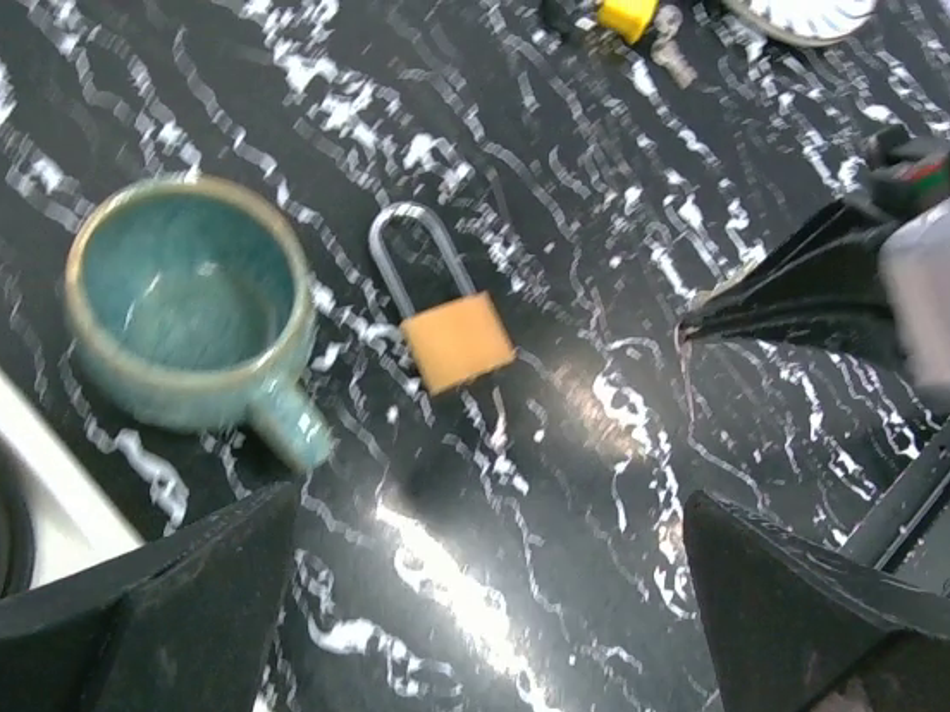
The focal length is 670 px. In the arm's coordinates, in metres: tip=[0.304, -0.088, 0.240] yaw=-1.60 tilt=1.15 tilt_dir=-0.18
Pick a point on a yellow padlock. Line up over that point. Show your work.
Yellow padlock: pixel (456, 339)
Going straight down, the gripper lands at: (352, 556)
Gap right in the image ≈ 0.048 m
Gap up in the image ≈ 0.123 m
Image right, in the arm's axes = (cos(yaw), sin(yaw)) = (cos(-1.60), sin(-1.60)) = (-0.029, -1.000)
Image up, in the arm's axes = (-sin(yaw), cos(yaw)) = (1.000, -0.029)
Move = gap right × image right + gap up × image up = 0.048 × (-0.029, -1.000) + 0.123 × (1.000, -0.029) = (0.122, -0.052) m
Target = tip + move = (0.304, -0.088) + (0.122, -0.052) = (0.426, -0.140) m
Length of the move = √(0.122² + (-0.052)²) = 0.133 m
Lined up to begin with (within 0.02 m)? 0.133 ≥ 0.02, so no
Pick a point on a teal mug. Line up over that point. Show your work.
Teal mug: pixel (190, 308)
Going straight down, the gripper lands at: (352, 556)
Gap right in the image ≈ -0.095 m
Gap up in the image ≈ 0.122 m
Image right, in the arm's axes = (cos(yaw), sin(yaw)) = (cos(-1.60), sin(-1.60)) = (-0.029, -1.000)
Image up, in the arm's axes = (-sin(yaw), cos(yaw)) = (1.000, -0.029)
Move = gap right × image right + gap up × image up = -0.095 × (-0.029, -1.000) + 0.122 × (1.000, -0.029) = (0.125, 0.091) m
Target = tip + move = (0.304, -0.088) + (0.125, 0.091) = (0.429, 0.003) m
Length of the move = √(0.125² + 0.091²) = 0.155 m
Lined up to begin with (within 0.02 m)? 0.155 ≥ 0.02, so no
